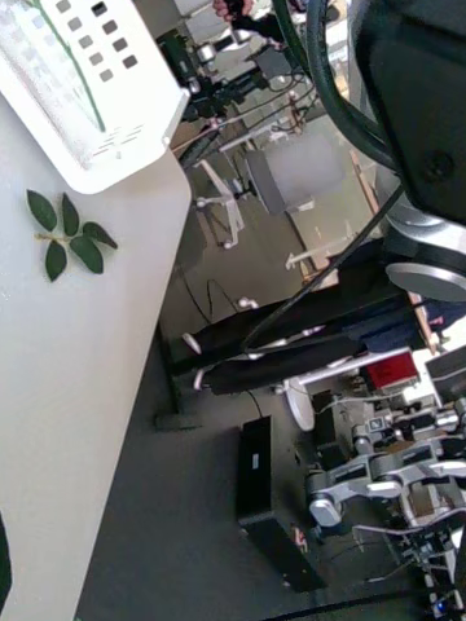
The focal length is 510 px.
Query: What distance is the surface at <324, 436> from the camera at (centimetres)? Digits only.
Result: 374.0
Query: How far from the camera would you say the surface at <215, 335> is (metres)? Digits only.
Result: 2.419
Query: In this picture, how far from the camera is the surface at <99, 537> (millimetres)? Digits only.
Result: 1513
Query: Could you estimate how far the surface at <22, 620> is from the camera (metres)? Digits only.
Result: 0.334
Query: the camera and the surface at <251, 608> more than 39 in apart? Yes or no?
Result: Yes
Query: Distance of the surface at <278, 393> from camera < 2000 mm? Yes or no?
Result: No
